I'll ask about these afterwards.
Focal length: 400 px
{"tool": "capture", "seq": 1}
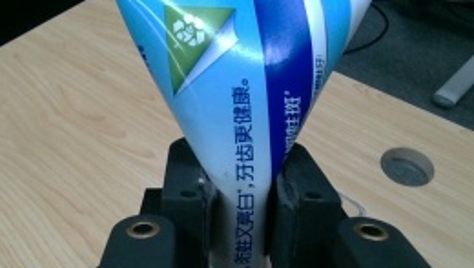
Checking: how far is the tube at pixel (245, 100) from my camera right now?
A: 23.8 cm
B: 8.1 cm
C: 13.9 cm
B: 8.1 cm
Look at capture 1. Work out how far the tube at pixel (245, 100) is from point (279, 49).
1.2 cm
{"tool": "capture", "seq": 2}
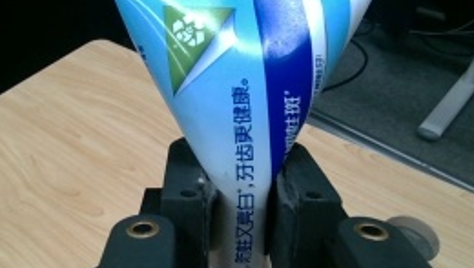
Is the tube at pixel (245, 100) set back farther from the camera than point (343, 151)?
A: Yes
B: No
B: No
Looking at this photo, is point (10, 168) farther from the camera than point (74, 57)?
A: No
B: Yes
A: No
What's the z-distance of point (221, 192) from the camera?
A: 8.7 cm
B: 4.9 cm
A: 8.7 cm
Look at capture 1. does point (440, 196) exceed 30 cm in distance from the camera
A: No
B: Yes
B: Yes
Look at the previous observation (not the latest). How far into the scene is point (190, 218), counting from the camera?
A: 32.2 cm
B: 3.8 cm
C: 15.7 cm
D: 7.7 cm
D: 7.7 cm
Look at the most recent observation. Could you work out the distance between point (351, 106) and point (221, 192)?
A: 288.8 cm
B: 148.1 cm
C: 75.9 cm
B: 148.1 cm
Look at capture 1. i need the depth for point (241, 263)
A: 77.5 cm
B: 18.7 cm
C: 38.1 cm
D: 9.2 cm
D: 9.2 cm
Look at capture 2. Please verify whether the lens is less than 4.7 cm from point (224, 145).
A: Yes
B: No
B: No
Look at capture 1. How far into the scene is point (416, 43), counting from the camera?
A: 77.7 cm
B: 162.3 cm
B: 162.3 cm
